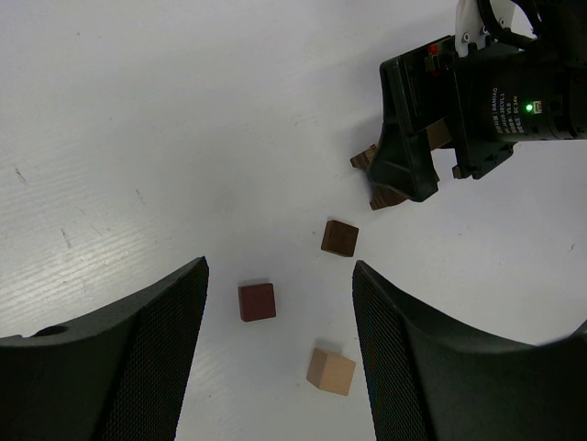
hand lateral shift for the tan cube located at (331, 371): Right by 4.0 centimeters
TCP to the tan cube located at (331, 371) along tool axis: 1.7 centimeters
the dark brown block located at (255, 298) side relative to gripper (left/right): Left
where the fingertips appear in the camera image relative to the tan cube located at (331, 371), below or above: Above
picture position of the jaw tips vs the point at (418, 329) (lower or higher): Higher
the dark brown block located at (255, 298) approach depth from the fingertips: 6.6 centimeters
